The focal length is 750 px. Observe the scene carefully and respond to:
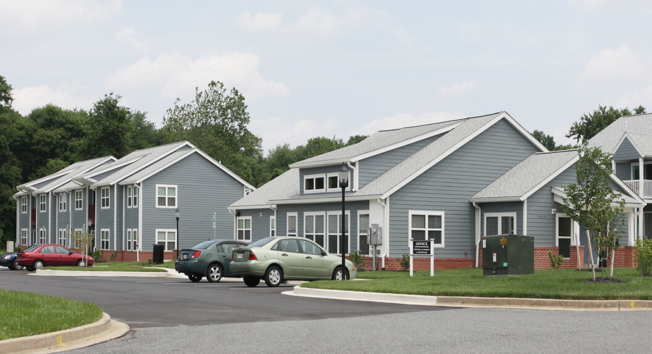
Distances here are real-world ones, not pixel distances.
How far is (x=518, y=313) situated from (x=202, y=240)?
3964 centimetres

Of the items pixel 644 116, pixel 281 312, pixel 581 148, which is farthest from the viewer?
pixel 644 116

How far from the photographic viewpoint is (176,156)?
173 ft

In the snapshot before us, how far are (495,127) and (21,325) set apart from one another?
90.1 feet

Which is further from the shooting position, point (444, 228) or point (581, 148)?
point (444, 228)

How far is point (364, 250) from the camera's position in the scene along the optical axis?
105 feet

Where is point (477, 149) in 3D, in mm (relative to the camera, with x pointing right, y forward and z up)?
(6904, 34456, 1250)

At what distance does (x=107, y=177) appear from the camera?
5387 centimetres

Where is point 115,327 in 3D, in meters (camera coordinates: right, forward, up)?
(-3.53, 12.57, -2.54)

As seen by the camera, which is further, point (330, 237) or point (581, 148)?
point (330, 237)

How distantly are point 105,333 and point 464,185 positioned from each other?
78.6ft

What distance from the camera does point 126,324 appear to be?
13.1 meters

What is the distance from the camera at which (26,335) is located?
10.5 meters

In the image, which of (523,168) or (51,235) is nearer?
(523,168)

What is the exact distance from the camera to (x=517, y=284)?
62.9ft

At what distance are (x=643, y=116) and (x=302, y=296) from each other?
36653 millimetres

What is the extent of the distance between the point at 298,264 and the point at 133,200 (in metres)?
30.1

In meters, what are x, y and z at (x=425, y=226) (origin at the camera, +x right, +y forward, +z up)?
(4.25, 32.33, -2.13)

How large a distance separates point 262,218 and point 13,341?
31556 mm

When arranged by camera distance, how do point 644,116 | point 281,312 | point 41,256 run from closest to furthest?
point 281,312 < point 41,256 < point 644,116

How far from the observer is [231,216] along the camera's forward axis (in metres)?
54.8

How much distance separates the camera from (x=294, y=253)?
2375 centimetres

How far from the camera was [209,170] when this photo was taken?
177 feet
